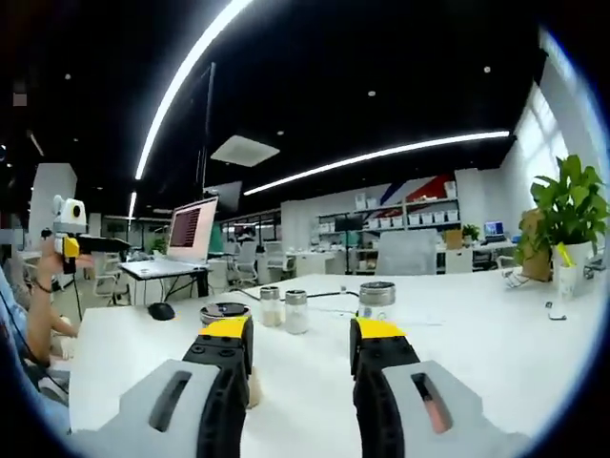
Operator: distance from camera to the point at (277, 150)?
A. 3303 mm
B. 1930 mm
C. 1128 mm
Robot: A
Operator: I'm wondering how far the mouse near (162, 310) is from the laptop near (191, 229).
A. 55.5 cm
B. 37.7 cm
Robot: B
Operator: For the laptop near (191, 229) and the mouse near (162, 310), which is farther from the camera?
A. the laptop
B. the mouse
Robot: A
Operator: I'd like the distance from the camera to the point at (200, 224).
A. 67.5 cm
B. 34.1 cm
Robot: A
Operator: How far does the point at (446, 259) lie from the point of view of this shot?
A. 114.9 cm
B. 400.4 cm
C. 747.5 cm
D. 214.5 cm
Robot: D
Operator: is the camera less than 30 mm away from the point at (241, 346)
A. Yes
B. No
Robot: B
